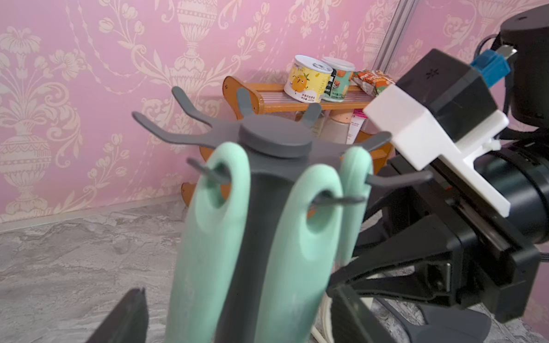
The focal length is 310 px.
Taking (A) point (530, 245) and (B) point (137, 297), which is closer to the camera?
(B) point (137, 297)

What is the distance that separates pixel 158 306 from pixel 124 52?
1.302 feet

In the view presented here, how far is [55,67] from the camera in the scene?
1.477 ft

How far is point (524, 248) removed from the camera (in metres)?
0.18

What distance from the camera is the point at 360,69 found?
2.977ft

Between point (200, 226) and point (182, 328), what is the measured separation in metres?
0.03

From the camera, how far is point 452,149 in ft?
0.52

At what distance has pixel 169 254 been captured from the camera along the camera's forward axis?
1.907 ft

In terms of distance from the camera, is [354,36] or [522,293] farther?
[354,36]

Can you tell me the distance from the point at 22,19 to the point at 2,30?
3.1cm

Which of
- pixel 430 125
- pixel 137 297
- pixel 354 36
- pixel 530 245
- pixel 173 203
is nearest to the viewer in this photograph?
pixel 137 297

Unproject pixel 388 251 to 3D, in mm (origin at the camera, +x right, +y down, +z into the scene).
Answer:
(66, 43, 202)

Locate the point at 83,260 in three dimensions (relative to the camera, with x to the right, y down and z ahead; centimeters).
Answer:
(-32.1, 13.7, 51.2)

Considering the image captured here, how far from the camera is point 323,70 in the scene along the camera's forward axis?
0.56 meters

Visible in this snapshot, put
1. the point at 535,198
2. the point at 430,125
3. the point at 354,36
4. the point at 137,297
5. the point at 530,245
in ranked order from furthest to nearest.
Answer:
the point at 354,36
the point at 535,198
the point at 530,245
the point at 430,125
the point at 137,297

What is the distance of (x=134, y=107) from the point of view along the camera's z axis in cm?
56.5

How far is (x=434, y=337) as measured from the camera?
619mm

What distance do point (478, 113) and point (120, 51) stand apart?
1.730ft

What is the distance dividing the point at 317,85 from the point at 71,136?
1.493 feet

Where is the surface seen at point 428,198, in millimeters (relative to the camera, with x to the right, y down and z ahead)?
(93, 13, 208)

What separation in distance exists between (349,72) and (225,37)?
10.09 inches

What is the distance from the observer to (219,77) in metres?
0.64

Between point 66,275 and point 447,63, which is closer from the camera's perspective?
point 447,63
